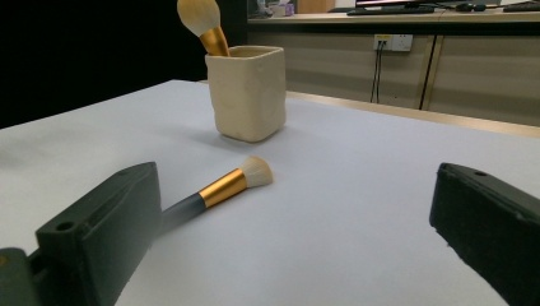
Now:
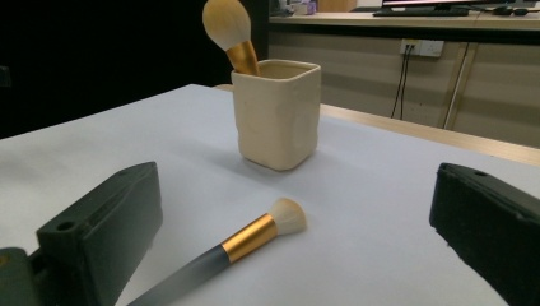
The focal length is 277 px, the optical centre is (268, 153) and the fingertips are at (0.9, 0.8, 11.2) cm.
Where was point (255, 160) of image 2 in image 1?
[230, 134]
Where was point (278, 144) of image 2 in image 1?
[248, 117]
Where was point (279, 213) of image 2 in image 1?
[248, 167]
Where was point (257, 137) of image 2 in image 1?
[230, 111]
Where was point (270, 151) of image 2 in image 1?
[242, 123]
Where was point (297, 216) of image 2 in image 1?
[263, 169]
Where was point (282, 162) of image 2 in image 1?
[253, 133]
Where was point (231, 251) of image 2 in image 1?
[207, 198]
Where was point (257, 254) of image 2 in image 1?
[229, 202]
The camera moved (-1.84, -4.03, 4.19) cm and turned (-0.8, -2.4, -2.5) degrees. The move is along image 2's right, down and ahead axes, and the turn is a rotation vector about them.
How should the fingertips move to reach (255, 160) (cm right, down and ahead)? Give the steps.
In image 1: (230, 134)
Lens distortion: small
Corrected for the turn = (230, 134) rotated by (0.8, 2.4, 2.5) degrees = (243, 129)
Parallax in y = 129 - 160 = -31 px
Pixels from centre = 129 - 153 = -24 px
Depth = (focal length · move down - pixels from centre · move ahead) / parallax = (277 · (-4.03) - (-24) · 4.19) / (-31) = (-1116.31 - (-100.56)) / (-31) = -1015.75 / (-31) = 32.8 cm
Right of the camera = (x - centre x) · depth / focal length = (255 - 268) · 32.8 / 277 = -1.5 cm
Down from the camera = (y - centre y) · depth / focal length = (160 - 153) · 32.8 / 277 = 0.8 cm
From the fingertips = (right, down, depth) - fingertips = (-1.5, 0.8, 32.8) - (0.9, 0.8, 11.2) = (-2.4, 0.0, 21.6) cm
Would closing now pinch that exact spot? no
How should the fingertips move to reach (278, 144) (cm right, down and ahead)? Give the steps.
In image 1: (248, 117)
Lens distortion: small
Corrected for the turn = (248, 117) rotated by (0.8, 2.4, 2.5) degrees = (261, 113)
Parallax in y = 113 - 144 = -31 px
Pixels from centre = 113 - 153 = -40 px
Depth = (focal length · move down - pixels from centre · move ahead) / parallax = (277 · (-4.03) - (-40) · 4.19) / (-31) = (-1116.31 - (-167.6)) / (-31) = -948.71 / (-31) = 30.6 cm
Right of the camera = (x - centre x) · depth / focal length = (278 - 268) · 30.6 / 277 = 1.1 cm
Down from the camera = (y - centre y) · depth / focal length = (144 - 153) · 30.6 / 277 = -1.0 cm
From the fingertips = (right, down, depth) - fingertips = (1.1, -1.0, 30.6) - (0.9, 0.8, 11.2) = (0.2, -1.8, 19.4) cm
Would closing now pinch that exact spot? no
